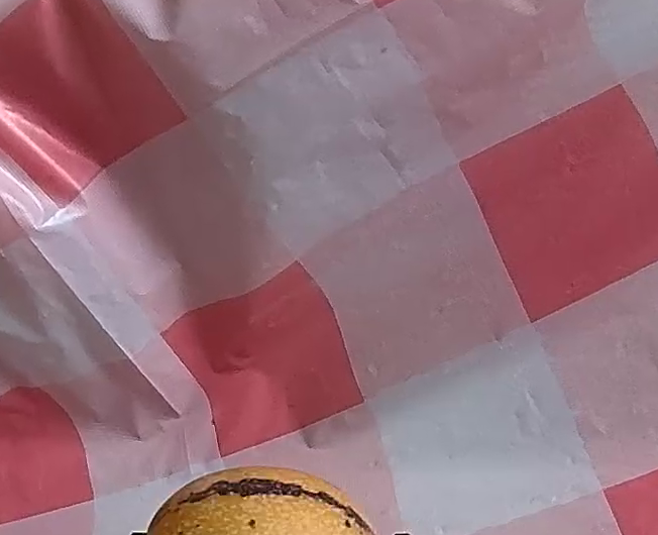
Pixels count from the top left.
[request] closer one? the point at <533, 23> / the point at <429, 401>
Options: the point at <533, 23> | the point at <429, 401>
[reply] the point at <533, 23>
[request] From the camera, how far is the point at <17, 219>?
Options: 114.7 cm | 60.2 cm | 31.6 cm | 16.6 cm
[reply] 16.6 cm
[request] Give the depth of the point at <6, 4> relative to the camera.
Options: 14.5 cm | 23.4 cm | 37.7 cm
[reply] 14.5 cm
[request] Where along the depth axis is the point at <379, 92>, counting from the camera?
Options: 16.3 cm | 25.6 cm
[reply] 16.3 cm
[request] Tell me how far into the scene the point at <487, 62> sits, measured from the camera.
Options: 16.1 cm | 7.9 cm | 32.8 cm | 67.0 cm
[reply] 16.1 cm
[request] Straight-line distance, the point at <17, 219> to the point at <114, 0>?
Options: 3.2 cm | 6.9 cm | 4.7 cm
[reply] 6.9 cm
[request] How far into the scene is the point at <114, 0>, counting from the camera?
Options: 24.2 cm | 14.6 cm | 8.8 cm | 40.2 cm
[reply] 14.6 cm
